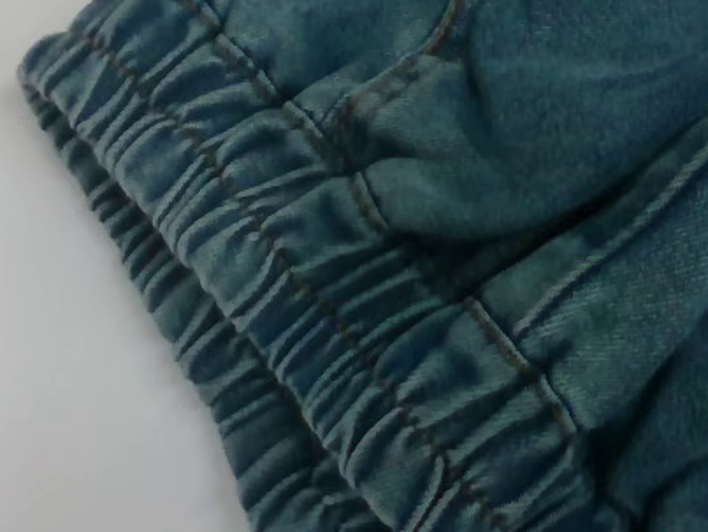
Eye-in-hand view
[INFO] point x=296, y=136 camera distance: 0.254 metres.
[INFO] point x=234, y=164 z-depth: 0.254 metres.
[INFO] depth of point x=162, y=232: 0.252 metres.
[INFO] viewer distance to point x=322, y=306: 0.243 metres.
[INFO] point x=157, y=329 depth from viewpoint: 0.257 metres.
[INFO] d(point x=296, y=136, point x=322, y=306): 0.042 metres.
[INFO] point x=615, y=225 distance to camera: 0.239 metres.
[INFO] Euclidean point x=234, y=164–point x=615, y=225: 0.090 metres.
